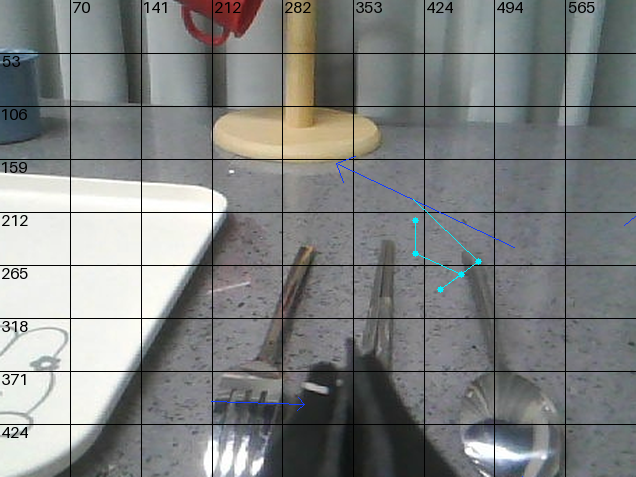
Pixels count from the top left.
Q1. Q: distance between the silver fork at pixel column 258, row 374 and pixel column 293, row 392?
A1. 16 mm

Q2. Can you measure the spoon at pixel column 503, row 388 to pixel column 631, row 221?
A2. 233 mm

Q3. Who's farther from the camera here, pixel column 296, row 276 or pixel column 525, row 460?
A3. Pixel column 296, row 276

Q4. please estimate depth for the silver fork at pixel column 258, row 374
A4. 269 mm

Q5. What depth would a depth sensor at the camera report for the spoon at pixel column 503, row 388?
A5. 275 mm

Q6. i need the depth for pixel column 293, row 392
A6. 274 mm

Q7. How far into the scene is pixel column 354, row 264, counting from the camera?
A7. 381 mm

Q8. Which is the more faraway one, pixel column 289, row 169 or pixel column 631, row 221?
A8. Pixel column 289, row 169

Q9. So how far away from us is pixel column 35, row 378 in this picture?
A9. 276 mm

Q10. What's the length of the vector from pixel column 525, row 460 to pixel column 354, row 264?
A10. 164 mm

